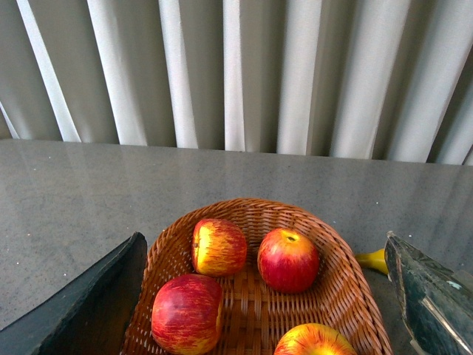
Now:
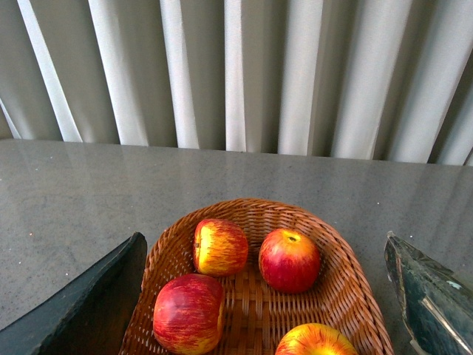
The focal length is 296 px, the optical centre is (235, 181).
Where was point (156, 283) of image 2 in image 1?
[154, 283]
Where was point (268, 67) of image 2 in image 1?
[267, 67]
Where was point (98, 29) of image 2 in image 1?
[97, 29]
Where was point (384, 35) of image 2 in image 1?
[383, 35]
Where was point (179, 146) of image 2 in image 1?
[178, 146]
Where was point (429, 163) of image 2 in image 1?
[428, 162]
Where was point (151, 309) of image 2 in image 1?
[150, 309]
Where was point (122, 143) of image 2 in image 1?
[121, 143]
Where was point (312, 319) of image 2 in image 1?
[311, 319]
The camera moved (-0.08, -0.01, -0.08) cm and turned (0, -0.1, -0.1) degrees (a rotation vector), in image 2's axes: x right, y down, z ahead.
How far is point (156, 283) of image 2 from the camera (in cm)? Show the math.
Match in image 1: (154, 283)
Lens distortion: small
Corrected for the turn = (154, 283) rotated by (0, 0.1, 0.1) degrees = (154, 283)
Disparity in x = 154 - 156 = -2 px, too small to triangulate
Estimated depth ≈ 31.6 cm
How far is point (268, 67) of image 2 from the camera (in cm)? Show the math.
Match in image 1: (267, 67)
Lens distortion: small
Corrected for the turn = (267, 67) rotated by (0, 0.1, 0.1) degrees = (268, 67)
Disparity in x = 268 - 268 = 0 px, too small to triangulate
Estimated depth ≈ 61.3 cm
